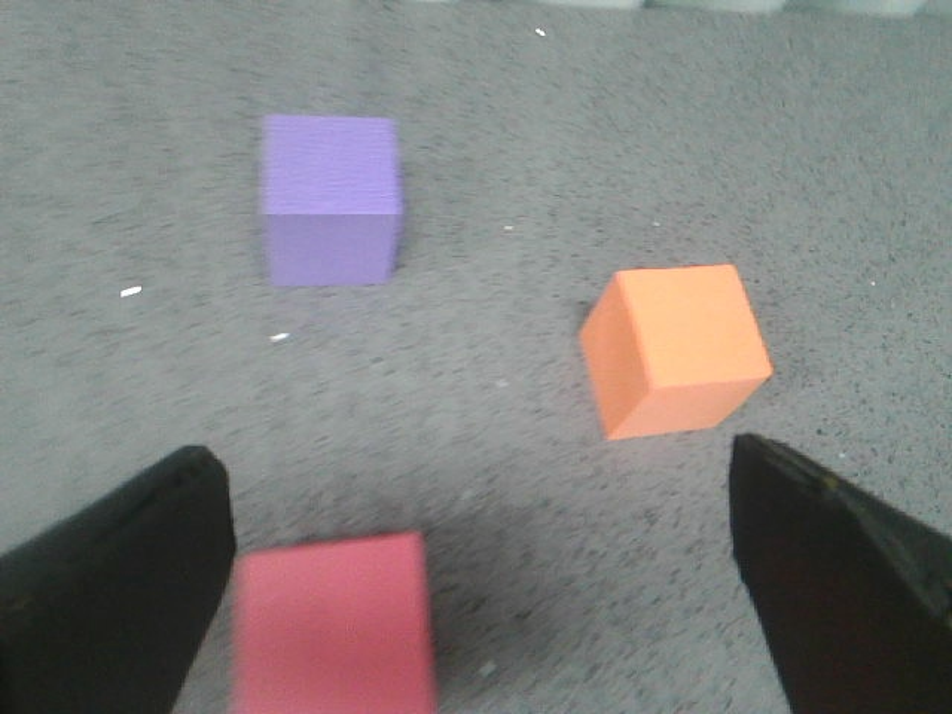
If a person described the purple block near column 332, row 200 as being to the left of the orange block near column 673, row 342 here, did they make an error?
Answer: No.
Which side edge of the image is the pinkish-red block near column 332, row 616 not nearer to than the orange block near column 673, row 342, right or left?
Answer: Right.
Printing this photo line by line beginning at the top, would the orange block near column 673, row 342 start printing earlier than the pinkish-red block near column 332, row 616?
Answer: Yes.
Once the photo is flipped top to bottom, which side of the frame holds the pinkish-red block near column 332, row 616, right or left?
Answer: Left.
